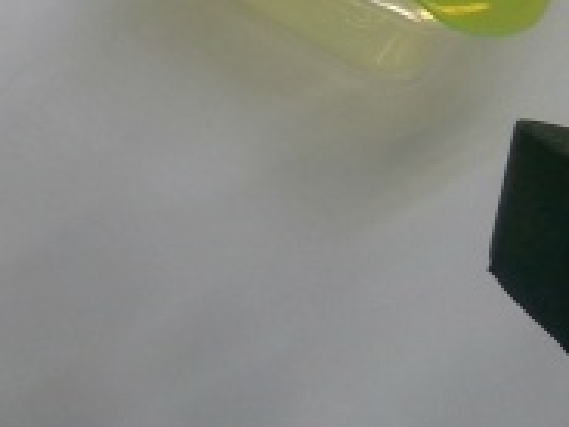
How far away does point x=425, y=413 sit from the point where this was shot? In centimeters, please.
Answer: 16.7 centimetres, roughly.
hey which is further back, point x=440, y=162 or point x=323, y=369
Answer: Point x=440, y=162 is further.
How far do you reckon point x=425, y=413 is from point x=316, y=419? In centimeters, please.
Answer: 2.6 centimetres
